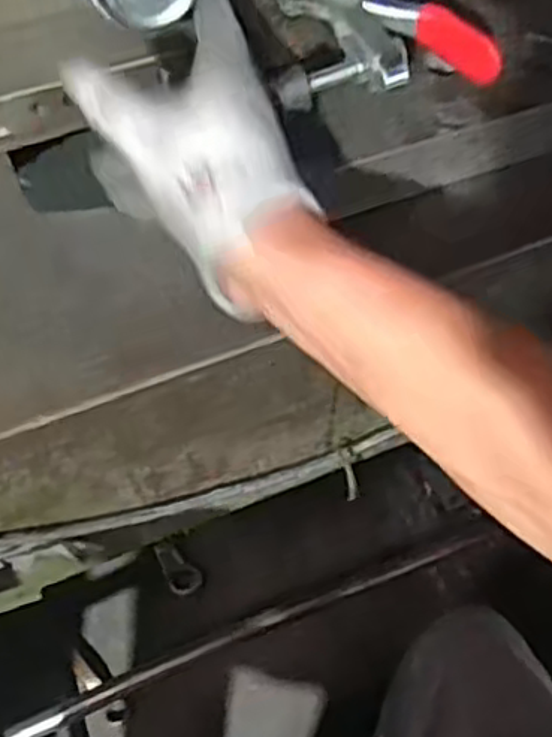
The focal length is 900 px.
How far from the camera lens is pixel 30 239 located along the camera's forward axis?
1.650 ft

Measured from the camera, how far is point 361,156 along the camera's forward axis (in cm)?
51.8

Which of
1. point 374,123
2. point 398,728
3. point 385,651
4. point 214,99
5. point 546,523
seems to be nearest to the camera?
point 546,523

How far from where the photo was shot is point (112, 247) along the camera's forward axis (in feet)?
1.609

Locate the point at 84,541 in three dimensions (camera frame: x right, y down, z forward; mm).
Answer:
(-122, 111, 564)

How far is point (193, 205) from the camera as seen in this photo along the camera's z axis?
38.3cm

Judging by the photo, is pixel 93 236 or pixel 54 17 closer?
pixel 93 236

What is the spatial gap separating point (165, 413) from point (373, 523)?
2.267 ft

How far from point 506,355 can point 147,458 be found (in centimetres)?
24.4

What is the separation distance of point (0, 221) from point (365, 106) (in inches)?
8.22

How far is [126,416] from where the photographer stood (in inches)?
19.30

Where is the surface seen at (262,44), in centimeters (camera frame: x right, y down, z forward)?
(-0.7, -17.1, 53.3)

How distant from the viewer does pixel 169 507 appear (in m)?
0.583

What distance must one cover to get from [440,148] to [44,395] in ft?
0.834

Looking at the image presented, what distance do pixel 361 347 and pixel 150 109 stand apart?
5.18 inches

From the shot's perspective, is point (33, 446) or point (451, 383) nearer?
point (451, 383)

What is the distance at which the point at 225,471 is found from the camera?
58.6 centimetres

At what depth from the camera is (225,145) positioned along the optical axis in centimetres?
39.0

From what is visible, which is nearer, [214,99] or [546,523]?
[546,523]

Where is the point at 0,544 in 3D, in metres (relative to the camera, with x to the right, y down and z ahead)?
(-0.165, 0.106, 0.526)

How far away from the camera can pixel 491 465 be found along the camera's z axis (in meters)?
0.370

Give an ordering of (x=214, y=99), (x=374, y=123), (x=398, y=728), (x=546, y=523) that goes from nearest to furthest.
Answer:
(x=546, y=523)
(x=214, y=99)
(x=374, y=123)
(x=398, y=728)

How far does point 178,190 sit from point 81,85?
0.075m
